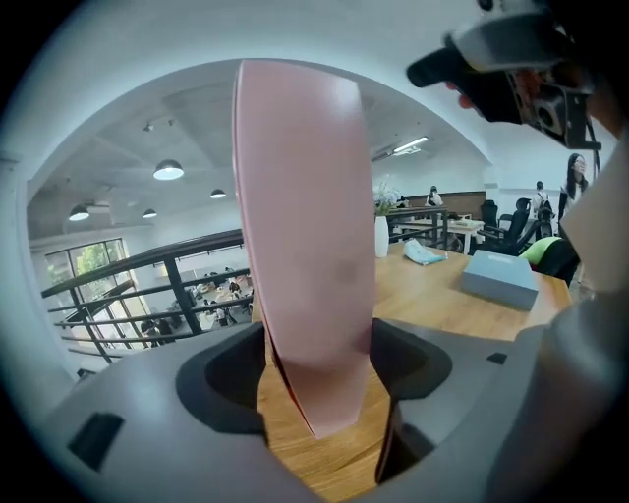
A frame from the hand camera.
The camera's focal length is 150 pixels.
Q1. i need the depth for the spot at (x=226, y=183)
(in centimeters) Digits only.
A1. 503.8

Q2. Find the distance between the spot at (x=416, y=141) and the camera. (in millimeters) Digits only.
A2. 3179

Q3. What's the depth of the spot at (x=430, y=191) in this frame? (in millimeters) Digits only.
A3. 4188

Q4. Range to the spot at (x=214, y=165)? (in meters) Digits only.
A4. 4.248

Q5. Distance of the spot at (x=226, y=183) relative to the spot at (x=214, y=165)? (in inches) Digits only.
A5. 34.5

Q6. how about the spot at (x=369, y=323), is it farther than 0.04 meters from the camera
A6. yep

